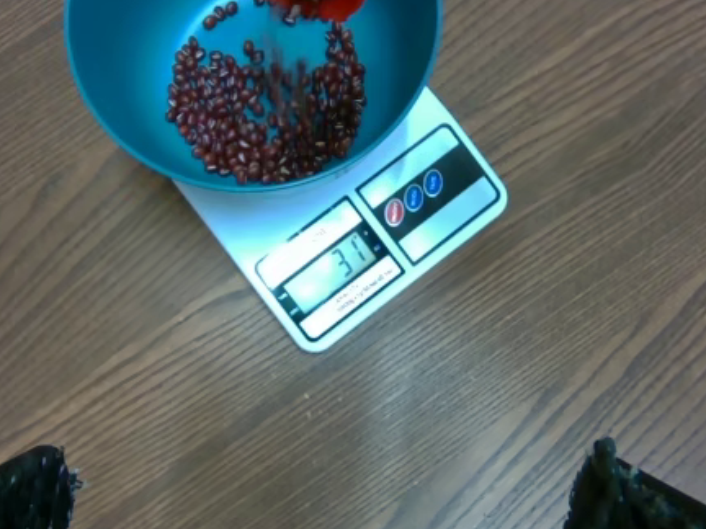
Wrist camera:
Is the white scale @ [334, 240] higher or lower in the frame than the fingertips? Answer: The white scale @ [334, 240] is higher in the frame.
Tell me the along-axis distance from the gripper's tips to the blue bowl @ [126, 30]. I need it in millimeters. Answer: The blue bowl @ [126, 30] is 229 millimeters ahead.
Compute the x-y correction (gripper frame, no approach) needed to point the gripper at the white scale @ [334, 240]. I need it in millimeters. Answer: You'd move 2 millimeters to the right and 36 millimeters down.
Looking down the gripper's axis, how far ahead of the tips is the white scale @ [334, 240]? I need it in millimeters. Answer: That'd be 214 millimeters.
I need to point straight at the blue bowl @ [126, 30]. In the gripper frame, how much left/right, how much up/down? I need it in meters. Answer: In the gripper's frame, pointing the fingers straight at the blue bowl @ [126, 30] calls for a shift of 0.104 meters to the left and 0.073 meters up.
